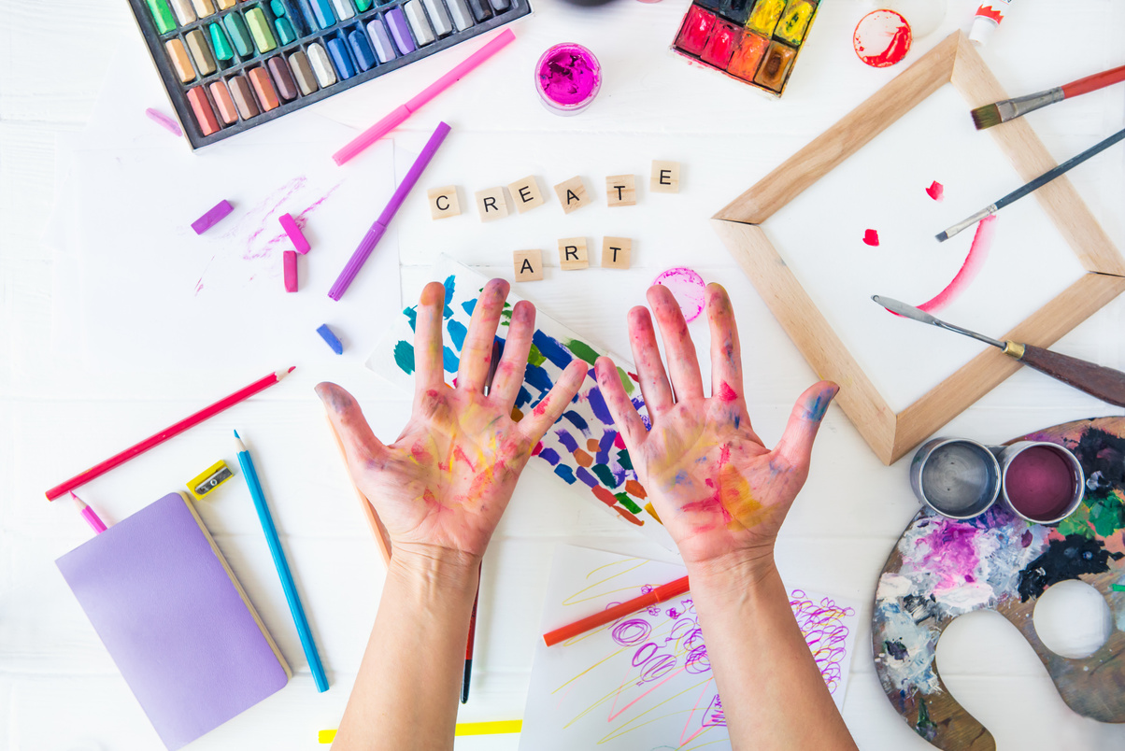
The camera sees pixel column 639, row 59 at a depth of 51cm.
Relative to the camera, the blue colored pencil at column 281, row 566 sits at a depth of 51cm.
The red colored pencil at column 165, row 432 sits 51cm from the camera.
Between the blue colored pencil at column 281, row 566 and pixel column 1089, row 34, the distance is 61cm.
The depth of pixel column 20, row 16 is 51cm.
